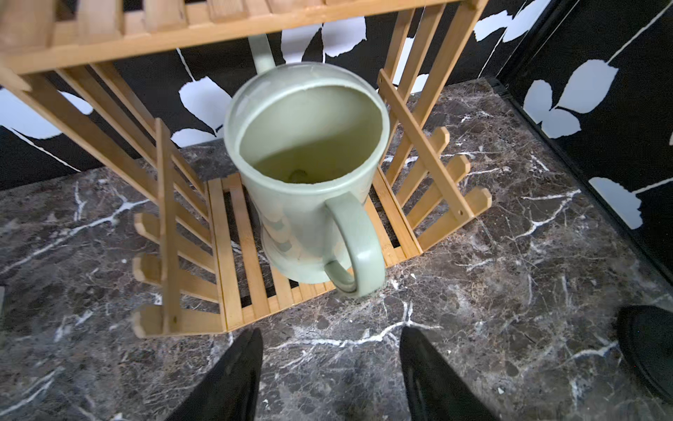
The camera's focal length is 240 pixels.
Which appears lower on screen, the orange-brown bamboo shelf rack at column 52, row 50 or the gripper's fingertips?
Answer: The gripper's fingertips are lower in the photo.
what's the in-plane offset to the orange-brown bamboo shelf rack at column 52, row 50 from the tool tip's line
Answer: In the plane at right angles to the fingers, the tool must move to align with the orange-brown bamboo shelf rack by 13 cm to the left and 10 cm up.
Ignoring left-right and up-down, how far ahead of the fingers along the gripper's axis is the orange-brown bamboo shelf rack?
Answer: Counting only the direction the gripper points, the orange-brown bamboo shelf rack is ahead of the jaw tips by 6 cm.
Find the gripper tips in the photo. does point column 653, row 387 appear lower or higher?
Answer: In the photo, point column 653, row 387 appears lower than the gripper tips.
